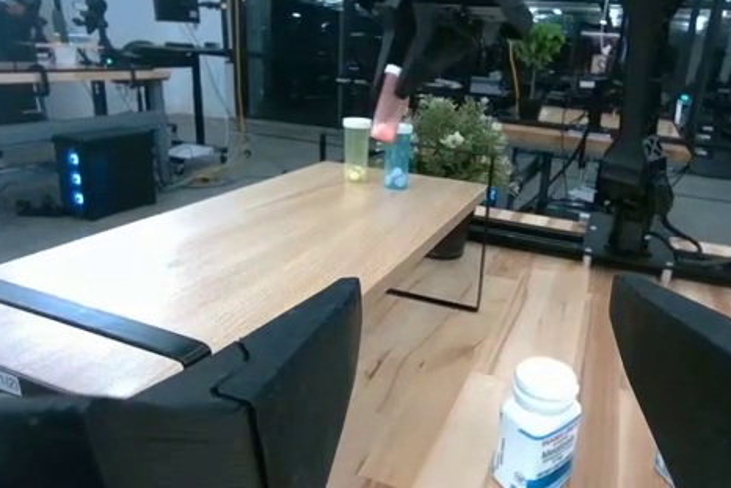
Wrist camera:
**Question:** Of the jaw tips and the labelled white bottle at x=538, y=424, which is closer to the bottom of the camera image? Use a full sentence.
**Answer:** The labelled white bottle at x=538, y=424 is nearer the bottom of the camera image than the jaw tips.

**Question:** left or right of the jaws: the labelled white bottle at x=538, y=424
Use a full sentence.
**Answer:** In this image, the labelled white bottle at x=538, y=424 sits on the gripper's right.

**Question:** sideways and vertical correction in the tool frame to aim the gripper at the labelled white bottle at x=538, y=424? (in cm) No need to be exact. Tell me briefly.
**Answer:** Go 5 cm right and 18 cm down.

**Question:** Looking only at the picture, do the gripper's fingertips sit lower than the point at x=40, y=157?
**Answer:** Yes.

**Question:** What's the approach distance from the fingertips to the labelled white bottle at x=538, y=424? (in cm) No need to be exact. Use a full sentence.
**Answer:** The labelled white bottle at x=538, y=424 lies ahead of the gripper tips, along the gripper axis, by 15 cm.

